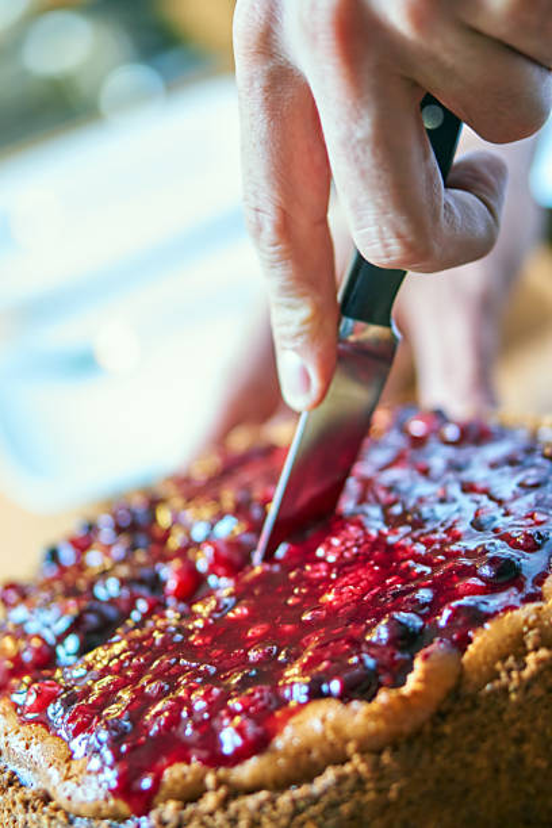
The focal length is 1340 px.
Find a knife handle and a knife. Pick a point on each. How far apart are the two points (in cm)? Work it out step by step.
Knife handle: pixel (386, 282), depth: about 42.7 cm
Knife: pixel (351, 379), depth: about 44.7 cm
Difference in the image plane: about 3.2 cm
Depth difference = 44.7 - 42.7 = 2.0 cm
Straight-line distance = sqrt(difference in the image plane^2 + depth difference^2) = sqrt(3.2^2 + 2.0^2) = 3.8 cm
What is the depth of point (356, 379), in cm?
44.8
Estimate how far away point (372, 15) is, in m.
0.345
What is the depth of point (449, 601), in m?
0.408
